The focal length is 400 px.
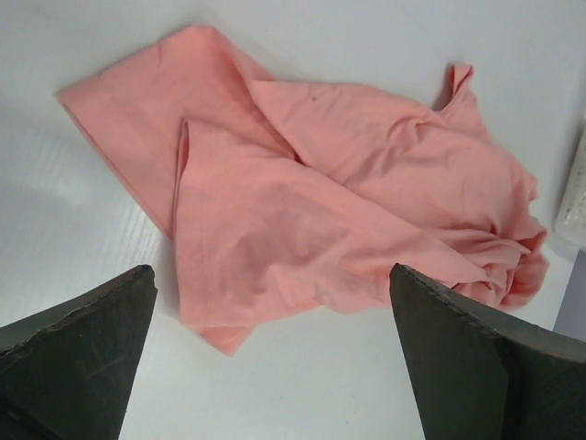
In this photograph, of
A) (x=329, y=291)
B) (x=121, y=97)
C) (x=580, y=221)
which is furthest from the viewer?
(x=580, y=221)

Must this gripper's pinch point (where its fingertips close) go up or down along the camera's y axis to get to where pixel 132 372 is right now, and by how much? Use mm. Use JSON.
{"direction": "down", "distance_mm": 28}

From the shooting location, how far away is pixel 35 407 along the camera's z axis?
72mm

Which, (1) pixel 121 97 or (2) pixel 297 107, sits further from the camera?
(2) pixel 297 107

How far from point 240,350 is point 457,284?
27.4 cm

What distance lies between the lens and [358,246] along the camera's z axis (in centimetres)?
38.5

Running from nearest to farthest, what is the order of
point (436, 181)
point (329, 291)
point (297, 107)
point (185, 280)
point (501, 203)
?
point (185, 280) → point (297, 107) → point (329, 291) → point (436, 181) → point (501, 203)

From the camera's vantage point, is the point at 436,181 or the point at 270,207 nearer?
the point at 270,207

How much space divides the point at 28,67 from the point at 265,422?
0.329 m

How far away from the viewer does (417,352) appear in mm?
121

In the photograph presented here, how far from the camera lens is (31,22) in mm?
207

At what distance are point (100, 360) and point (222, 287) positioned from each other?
0.196 meters

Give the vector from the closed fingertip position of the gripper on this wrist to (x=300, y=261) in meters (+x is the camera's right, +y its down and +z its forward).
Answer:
(0.015, 0.016, 0.198)

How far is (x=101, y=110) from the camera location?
0.234m

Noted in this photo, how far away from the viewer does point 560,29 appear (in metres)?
0.570

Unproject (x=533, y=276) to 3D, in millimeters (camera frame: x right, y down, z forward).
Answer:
(324, 77, 549)

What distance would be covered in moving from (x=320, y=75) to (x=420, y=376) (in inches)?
10.56

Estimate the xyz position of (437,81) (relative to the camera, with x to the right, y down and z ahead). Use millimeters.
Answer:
(150, -145, 425)

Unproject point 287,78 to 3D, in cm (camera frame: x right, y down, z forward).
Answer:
(-0.6, -11.0, 31.1)

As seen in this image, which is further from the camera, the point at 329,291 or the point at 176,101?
the point at 329,291

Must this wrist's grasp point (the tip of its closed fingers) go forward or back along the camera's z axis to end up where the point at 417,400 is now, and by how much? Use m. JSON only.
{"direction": "back", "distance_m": 0.026}

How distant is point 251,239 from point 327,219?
0.080 meters

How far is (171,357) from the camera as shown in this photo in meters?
0.293

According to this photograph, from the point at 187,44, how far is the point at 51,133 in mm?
102

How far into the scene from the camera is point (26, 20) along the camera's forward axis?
0.206 m

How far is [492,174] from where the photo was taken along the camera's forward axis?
0.501m

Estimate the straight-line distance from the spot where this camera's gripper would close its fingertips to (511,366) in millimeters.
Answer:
90
